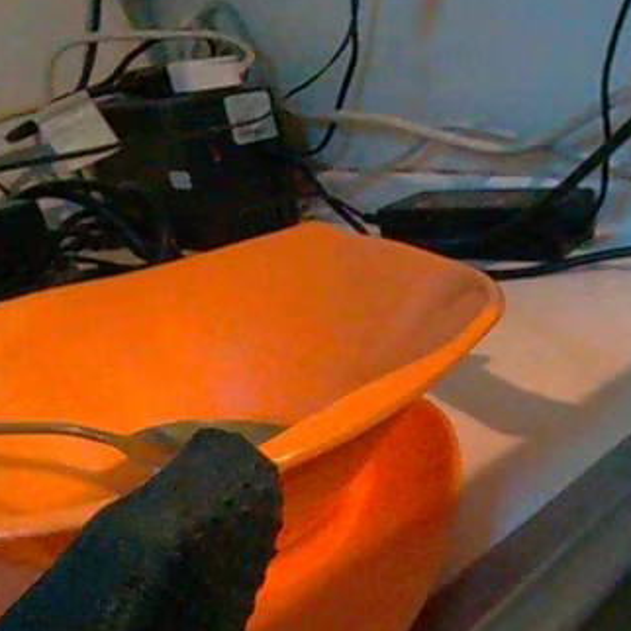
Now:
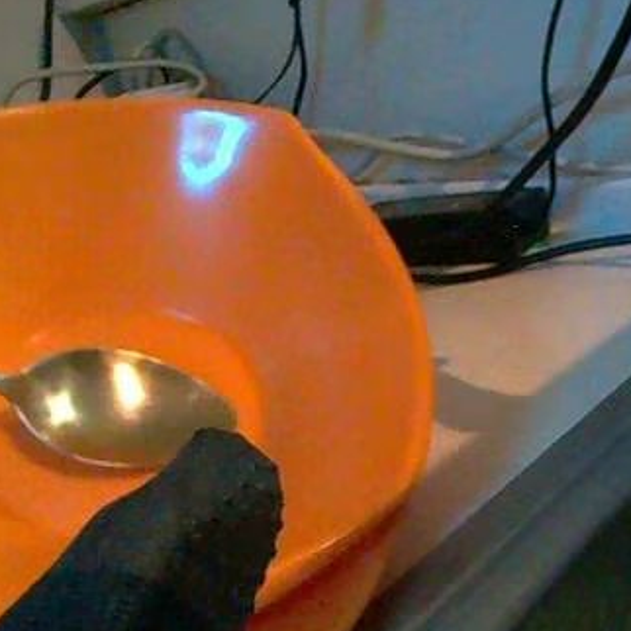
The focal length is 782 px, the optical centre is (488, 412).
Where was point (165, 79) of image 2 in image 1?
[212, 51]
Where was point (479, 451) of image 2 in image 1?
[526, 457]
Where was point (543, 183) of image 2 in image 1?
[594, 185]
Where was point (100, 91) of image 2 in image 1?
[146, 59]
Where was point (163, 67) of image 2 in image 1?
[210, 39]
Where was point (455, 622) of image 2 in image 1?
out of view
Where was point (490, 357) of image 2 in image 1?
[535, 359]
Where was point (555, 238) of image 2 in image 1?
[601, 241]
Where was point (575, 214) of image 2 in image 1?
[623, 218]
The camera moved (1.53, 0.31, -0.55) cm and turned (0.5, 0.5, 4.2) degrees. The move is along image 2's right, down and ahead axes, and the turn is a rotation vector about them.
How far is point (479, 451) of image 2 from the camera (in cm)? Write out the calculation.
Same point in image 1: (526, 457)
Lens distortion: small
Corrected for the turn = (526, 457) rotated by (-0.5, -0.5, -4.2) degrees = (523, 461)
Shift in x = 523 - 479 = 44 px
Pixels from centre = 523 - 488 = 35 px
Depth = (focal length * move right - pixels from centre * move ahead) / shift = (782 * 1.53 - 35 * (-0.55)) / 44 = (1196.46 - (-19.25)) / 44 = 1215.71 / 44 = 27.6 cm
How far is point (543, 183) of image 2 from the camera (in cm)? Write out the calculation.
Same point in image 1: (594, 185)
Lens distortion: small
Corrected for the turn = (594, 185) rotated by (-0.5, -0.5, -4.2) degrees = (570, 186)
Shift in x = 570 - 543 = 27 px
Pixels from centre = 570 - 488 = 82 px
Depth = (focal length * move right - pixels from centre * move ahead) / shift = (782 * 1.53 - 82 * (-0.55)) / 27 = (1196.46 - (-45.1)) / 27 = 1241.56 / 27 = 46.0 cm
